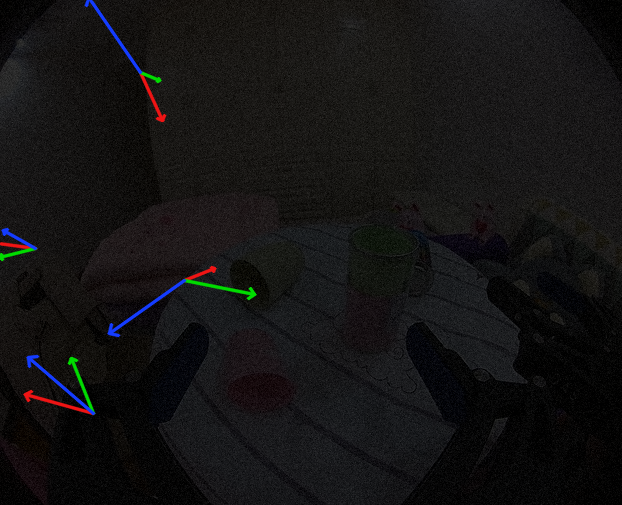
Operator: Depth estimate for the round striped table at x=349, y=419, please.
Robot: 0.2 m.
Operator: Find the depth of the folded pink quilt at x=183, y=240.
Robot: 0.9 m.
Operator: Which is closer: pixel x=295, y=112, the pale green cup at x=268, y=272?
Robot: The pale green cup at x=268, y=272.
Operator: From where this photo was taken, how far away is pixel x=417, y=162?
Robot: 1.9 m.
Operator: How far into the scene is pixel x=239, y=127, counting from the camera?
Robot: 1.7 m.
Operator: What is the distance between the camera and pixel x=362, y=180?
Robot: 2.0 m.
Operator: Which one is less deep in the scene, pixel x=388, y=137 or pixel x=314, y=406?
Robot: Pixel x=314, y=406.
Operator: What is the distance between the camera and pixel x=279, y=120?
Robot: 1.7 m.
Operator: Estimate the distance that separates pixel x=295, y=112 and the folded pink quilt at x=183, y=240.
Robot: 1.4 m.
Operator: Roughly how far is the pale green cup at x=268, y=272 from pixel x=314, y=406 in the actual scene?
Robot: 0.2 m.
